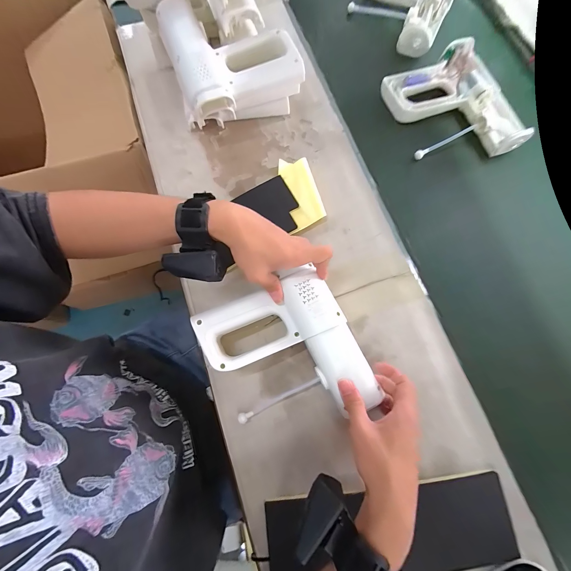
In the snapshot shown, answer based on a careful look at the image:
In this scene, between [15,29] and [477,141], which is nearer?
[477,141]

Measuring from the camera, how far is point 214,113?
441 mm

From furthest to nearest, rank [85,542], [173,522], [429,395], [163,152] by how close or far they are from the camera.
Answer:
[163,152]
[429,395]
[173,522]
[85,542]

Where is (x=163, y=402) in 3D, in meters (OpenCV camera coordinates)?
(-0.182, 0.174, 0.400)

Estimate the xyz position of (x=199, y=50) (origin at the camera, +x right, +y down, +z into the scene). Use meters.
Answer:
(-0.129, -0.351, 0.403)

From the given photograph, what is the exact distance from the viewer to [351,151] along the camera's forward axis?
1.513 ft

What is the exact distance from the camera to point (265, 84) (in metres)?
0.423

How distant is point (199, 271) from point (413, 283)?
1.015ft

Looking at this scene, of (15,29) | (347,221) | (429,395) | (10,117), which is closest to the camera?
(429,395)

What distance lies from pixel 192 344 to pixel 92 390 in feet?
0.771

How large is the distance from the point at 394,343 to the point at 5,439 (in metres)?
0.408

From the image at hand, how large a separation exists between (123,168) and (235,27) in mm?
303

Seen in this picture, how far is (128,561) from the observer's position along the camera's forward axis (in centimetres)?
21.5

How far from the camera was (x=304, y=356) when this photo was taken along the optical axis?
390 mm

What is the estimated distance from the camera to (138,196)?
1.011 feet

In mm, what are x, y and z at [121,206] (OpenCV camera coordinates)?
(-182, -88, 298)

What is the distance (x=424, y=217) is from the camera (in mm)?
519

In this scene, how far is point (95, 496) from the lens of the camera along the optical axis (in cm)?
22.4

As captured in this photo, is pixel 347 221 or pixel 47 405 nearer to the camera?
pixel 47 405

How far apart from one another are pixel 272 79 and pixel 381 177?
24.9cm

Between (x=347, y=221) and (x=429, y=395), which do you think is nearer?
(x=429, y=395)

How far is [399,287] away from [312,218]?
0.170 meters

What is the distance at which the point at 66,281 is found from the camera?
0.333m
